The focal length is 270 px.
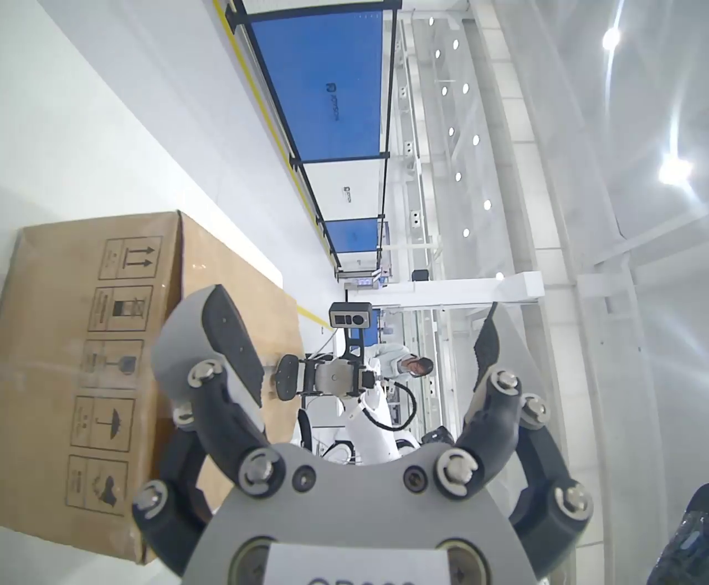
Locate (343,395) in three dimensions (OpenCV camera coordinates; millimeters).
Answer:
(-21, 144, 369)

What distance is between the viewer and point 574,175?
13.131 ft

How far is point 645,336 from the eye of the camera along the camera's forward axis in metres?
3.230

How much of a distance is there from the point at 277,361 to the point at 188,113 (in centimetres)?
158.2

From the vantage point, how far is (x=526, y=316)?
498.3 centimetres

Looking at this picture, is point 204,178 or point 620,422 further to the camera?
point 620,422

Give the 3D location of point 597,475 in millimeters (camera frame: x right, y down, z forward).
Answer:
(3780, 2916, 3835)

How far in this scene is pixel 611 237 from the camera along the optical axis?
3550 millimetres

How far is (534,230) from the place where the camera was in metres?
4.422

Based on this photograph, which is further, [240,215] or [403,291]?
[403,291]

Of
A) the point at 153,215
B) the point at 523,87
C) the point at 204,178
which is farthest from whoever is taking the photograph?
the point at 523,87

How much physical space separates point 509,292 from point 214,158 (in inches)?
192.56

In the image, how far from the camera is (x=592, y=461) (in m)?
3.853

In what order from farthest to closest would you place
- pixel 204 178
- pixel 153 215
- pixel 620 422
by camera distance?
1. pixel 620 422
2. pixel 204 178
3. pixel 153 215

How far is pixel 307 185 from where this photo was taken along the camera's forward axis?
329.1 centimetres

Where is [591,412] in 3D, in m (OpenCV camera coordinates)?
(3.707, 1.927, 3.980)

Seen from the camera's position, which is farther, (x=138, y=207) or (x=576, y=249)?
(x=576, y=249)

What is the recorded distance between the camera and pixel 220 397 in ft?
0.240

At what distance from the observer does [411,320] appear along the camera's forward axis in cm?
671.0

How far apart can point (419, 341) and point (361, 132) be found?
16.702 feet

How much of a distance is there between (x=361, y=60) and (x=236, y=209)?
1.513m

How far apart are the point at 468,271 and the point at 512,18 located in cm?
493.0

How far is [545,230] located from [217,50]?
16.394 ft
